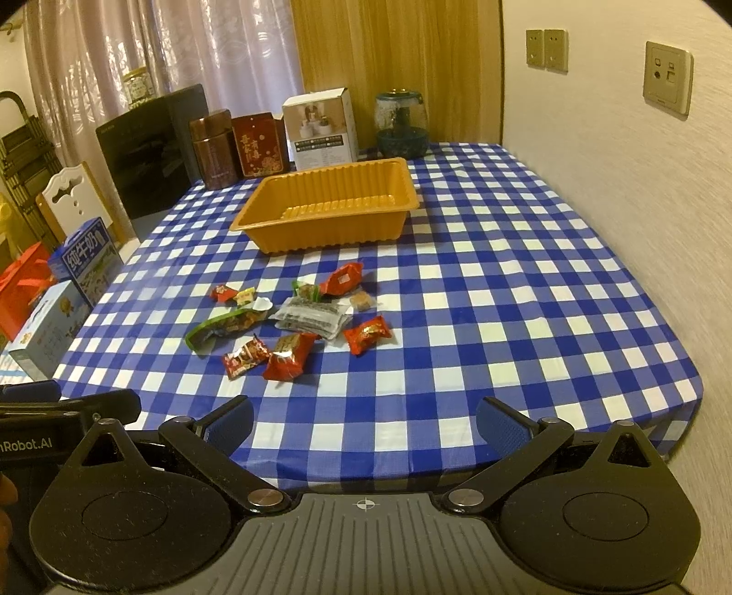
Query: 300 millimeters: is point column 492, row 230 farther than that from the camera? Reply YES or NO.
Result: YES
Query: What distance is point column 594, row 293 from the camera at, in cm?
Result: about 37.4 centimeters
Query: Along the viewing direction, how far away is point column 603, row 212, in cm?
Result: about 44.8 centimeters
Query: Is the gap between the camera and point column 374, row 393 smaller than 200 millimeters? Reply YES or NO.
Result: NO
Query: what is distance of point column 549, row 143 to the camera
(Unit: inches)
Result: about 22.5 inches
